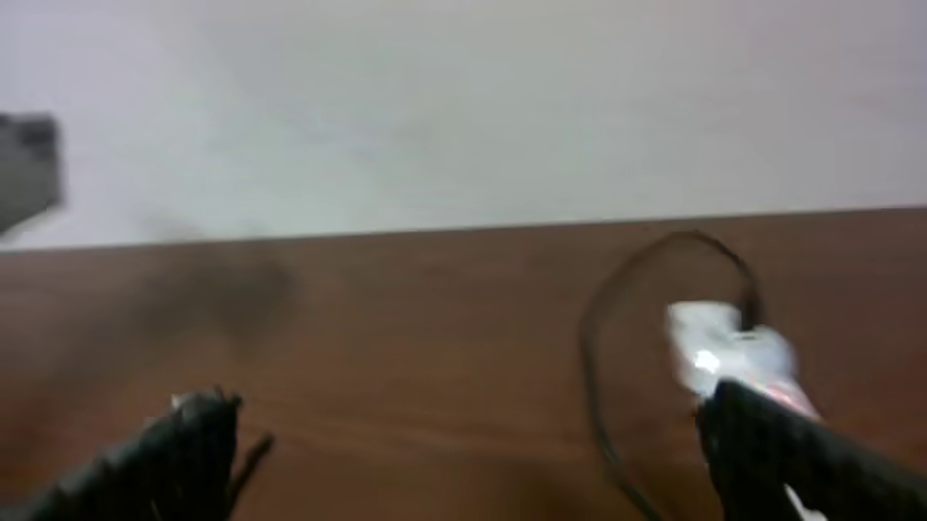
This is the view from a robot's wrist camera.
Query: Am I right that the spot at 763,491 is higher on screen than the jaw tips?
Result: no
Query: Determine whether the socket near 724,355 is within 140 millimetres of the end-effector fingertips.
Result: no
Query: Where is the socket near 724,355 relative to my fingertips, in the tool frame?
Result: right 183 millimetres; down 125 millimetres; forward 197 millimetres
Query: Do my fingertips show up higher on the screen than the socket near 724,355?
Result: no
